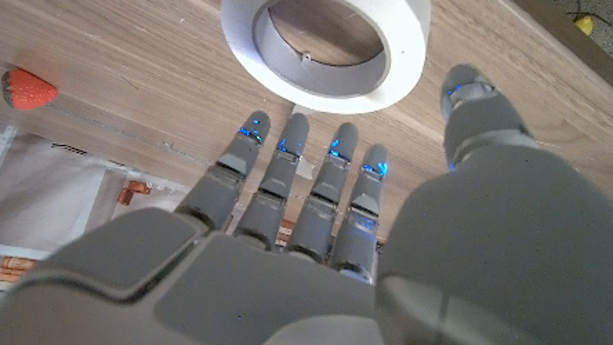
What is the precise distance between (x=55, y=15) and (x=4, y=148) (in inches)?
23.12

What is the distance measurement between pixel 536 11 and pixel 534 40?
0.045 ft

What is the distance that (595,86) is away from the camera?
0.598ft

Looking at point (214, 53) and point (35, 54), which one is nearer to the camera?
point (214, 53)

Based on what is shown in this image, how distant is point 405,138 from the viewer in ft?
0.962

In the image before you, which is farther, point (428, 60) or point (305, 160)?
point (305, 160)

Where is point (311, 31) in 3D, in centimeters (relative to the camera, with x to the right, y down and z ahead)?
(0.3, -8.2, 19.6)

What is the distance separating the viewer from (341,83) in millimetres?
211

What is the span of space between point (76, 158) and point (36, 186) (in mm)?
90

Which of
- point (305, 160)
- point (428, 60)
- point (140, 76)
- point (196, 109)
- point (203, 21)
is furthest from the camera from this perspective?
point (305, 160)

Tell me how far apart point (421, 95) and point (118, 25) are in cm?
24.2

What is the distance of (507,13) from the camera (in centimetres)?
15.6

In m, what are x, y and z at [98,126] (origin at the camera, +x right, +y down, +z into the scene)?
(-0.330, -0.067, 0.500)

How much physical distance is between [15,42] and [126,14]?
0.585 ft

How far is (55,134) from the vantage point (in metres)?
0.621

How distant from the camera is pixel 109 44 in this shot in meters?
0.276

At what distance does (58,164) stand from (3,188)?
0.101 meters

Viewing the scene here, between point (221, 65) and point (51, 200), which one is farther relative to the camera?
point (51, 200)

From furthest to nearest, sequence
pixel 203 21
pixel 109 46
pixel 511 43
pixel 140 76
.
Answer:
pixel 140 76 → pixel 109 46 → pixel 203 21 → pixel 511 43

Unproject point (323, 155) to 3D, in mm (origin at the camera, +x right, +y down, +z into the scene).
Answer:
(22, -19, 377)

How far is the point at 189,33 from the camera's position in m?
0.236

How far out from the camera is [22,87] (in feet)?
1.202

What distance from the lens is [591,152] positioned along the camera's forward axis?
239 millimetres
